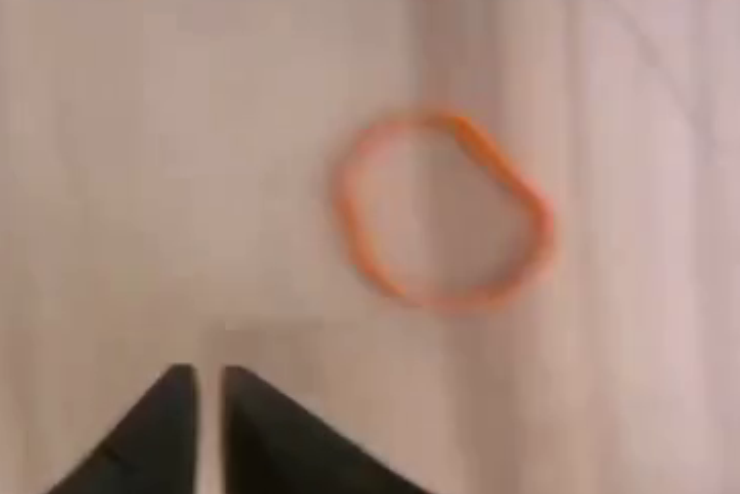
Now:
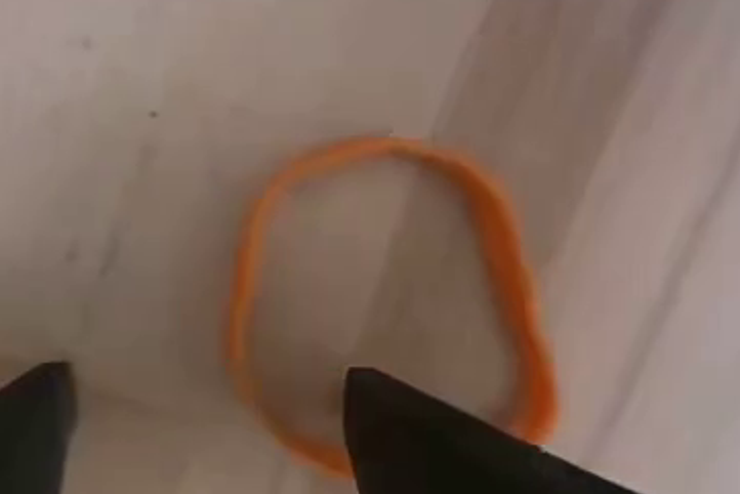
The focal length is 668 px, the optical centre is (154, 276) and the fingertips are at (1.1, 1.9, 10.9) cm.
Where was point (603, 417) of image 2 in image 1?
[580, 216]
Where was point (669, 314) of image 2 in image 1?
[585, 143]
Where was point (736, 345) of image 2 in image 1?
[630, 146]
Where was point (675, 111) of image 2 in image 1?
[530, 33]
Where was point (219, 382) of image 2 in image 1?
[364, 284]
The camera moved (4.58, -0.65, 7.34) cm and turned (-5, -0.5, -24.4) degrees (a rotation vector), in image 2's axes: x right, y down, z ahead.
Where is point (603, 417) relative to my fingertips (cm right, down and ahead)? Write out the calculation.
Match in image 1: (580, 216)
Lens distortion: small
Corrected for the turn = (580, 216) rotated by (5, 0.5, 24.4) degrees = (587, 343)
Shift in y = 343 - 417 = -74 px
Pixels from centre = 343 - 276 = 67 px
Depth = (focal length × move down - pixels from centre × move ahead) / shift = (668 × (-0.65) - 67 × 7.34) / (-74) = (-434.2 - 491.78) / (-74) = -925.98 / (-74) = 12.5 cm
Right of the camera = (x - centre x) × depth / focal length = (603 - 154) × 12.5 / 668 = 8.4 cm
Down from the camera = (y - centre y) × depth / focal length = (417 - 276) × 12.5 / 668 = 2.6 cm
From the fingertips = (right, down, depth) - fingertips = (8.4, 2.6, 12.5) - (1.1, 1.9, 10.9) = (7.3, 0.7, 1.6) cm
Is that point where the fingertips would close? no
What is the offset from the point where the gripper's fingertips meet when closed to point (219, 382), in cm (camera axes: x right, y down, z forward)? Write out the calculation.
Match in image 1: (364, 284)
Lens distortion: small
Corrected for the turn = (364, 284) rotated by (5, 0.5, 24.4) degrees = (360, 315)
Shift in x = 360 - 219 = 141 px
Pixels from centre = 360 - 154 = 206 px
Depth = (focal length × move right - pixels from centre × move ahead) / shift = (668 × 4.58 - 206 × 7.34) / 141 = (3059.44 - 1512.04) / 141 = 1547.4 / 141 = 11.0 cm
Right of the camera = (x - centre x) × depth / focal length = (219 - 154) × 11.0 / 668 = 1.1 cm
Down from the camera = (y - centre y) × depth / focal length = (382 - 276) × 11.0 / 668 = 1.7 cm
From the fingertips = (right, down, depth) - fingertips = (1.1, 1.7, 11.0) - (1.1, 1.9, 10.9) = (0.0, -0.2, 0.1) cm
Is that point where the fingertips would close? yes
